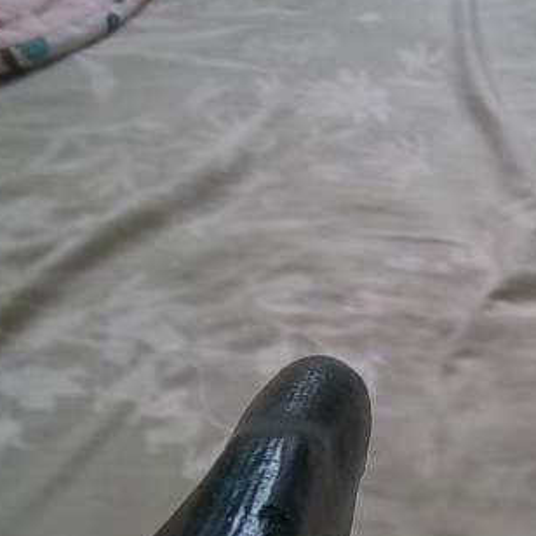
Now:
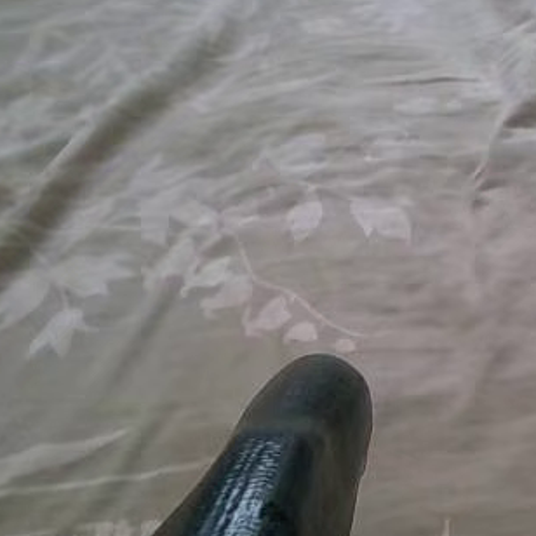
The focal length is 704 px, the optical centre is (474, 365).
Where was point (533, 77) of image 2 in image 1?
[523, 253]
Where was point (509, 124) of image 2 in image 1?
[492, 296]
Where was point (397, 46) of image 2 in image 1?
[399, 202]
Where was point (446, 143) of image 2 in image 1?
[428, 305]
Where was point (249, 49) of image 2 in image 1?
[256, 184]
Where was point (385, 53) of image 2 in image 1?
[386, 207]
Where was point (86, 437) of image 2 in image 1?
out of view
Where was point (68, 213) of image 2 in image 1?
[36, 319]
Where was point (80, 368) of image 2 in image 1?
[2, 487]
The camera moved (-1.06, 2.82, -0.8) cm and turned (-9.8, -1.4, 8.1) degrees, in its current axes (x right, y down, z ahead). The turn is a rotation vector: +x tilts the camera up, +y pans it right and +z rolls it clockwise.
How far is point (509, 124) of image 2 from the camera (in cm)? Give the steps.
In image 1: (492, 296)
Lens distortion: small
With the camera's turn undone = (492, 296) rotated by (9.8, 1.4, -8.1) degrees = (491, 168)
Parallax in y = 168 − 124 = 44 px
Pixels from centre = 168 − 365 = -197 px
Depth = (focal length × move down − pixels from centre × move ahead) ÷ parallax = (704 × 2.82 − (-197) × (-0.8)) ÷ 44 = (1985.28 − 157.6) ÷ 44 = 1827.68 ÷ 44 = 41.5 cm
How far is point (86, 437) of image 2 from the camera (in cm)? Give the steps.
In image 1: out of view, so can't triangulate
Depth by eye ≈ 31.6 cm
